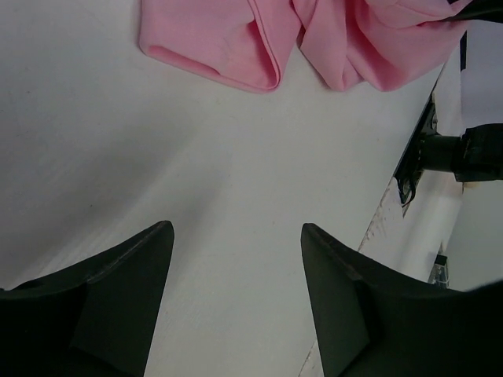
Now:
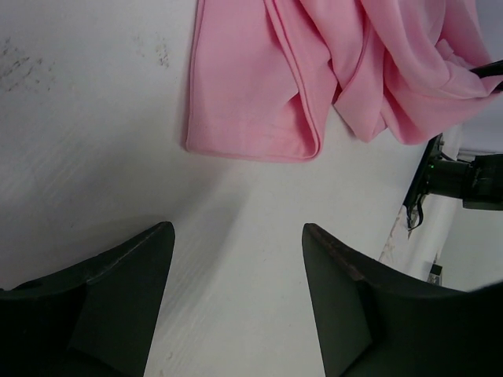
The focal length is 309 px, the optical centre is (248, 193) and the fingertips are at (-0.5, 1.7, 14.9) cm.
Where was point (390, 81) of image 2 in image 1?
[360, 18]
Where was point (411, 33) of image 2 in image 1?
out of view
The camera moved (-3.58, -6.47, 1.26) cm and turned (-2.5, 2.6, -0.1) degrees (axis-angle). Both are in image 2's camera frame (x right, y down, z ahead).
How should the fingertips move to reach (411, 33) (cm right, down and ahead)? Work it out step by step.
In image 1: out of view, so can't triangulate
Estimated depth ≈ 19.7 cm
Right of the camera ≈ 10.6 cm
Down from the camera ≈ -10.4 cm
From the fingertips = (right, down, depth) − fingertips = (10.6, -10.4, 19.7) − (-0.5, 1.7, 14.9) = (11.1, -12.1, 4.8) cm
Would the fingertips close on that exact spot? no
